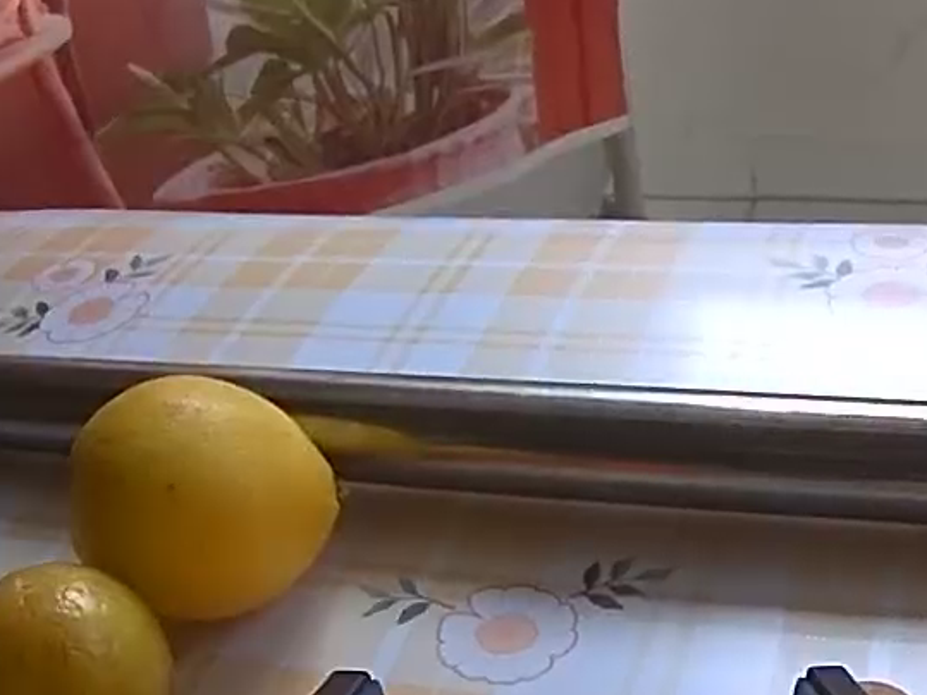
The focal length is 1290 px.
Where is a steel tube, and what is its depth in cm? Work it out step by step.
Pixel: (394, 429)
Endpoints: (716, 509), (722, 392)
Size in the image = sqrt((722 - 716)^2 + (509 - 392)^2) = 117 px
Physical size: about 2.6 cm
Distance = focal length * physical size / size in the image = 1290 * 2.6 / 117 = 28.7 cm
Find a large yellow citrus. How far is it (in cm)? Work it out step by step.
Pixel: (203, 492)
Endpoints: (89, 419), (304, 570)
Size in the image = sqrt((304 - 89)^2 + (570 - 419)^2) = 263 px
Physical size: about 5.8 cm
Distance = focal length * physical size / size in the image = 1290 * 5.8 / 263 = 28.4 cm
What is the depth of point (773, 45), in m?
1.346
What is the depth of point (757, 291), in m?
0.387
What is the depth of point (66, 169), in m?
0.964
